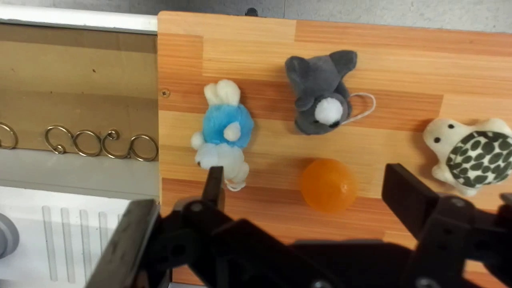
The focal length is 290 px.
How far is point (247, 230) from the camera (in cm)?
9.2
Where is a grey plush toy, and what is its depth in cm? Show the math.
Location: (320, 92)
Endpoints: (325, 55), (337, 127)
Apparent size = √((337 − 325)² + (127 − 55)²) = 73 px
Real size ≈ 5.2 cm
Depth = focal length × real size ÷ apparent size = 290 × 5.2 ÷ 73 = 20.7 cm
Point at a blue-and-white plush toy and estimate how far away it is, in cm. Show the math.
Location: (228, 123)
Endpoints: (197, 132), (250, 137)
Apparent size = √((250 − 197)² + (137 − 132)²) = 53 px
Real size ≈ 4.2 cm
Depth = focal length × real size ÷ apparent size = 290 × 4.2 ÷ 53 = 23.0 cm
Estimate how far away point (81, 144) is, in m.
0.368
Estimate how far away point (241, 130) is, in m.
0.220
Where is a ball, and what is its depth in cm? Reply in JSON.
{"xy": [328, 186], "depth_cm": 23.8}
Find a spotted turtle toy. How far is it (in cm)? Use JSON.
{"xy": [479, 154], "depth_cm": 21.0}
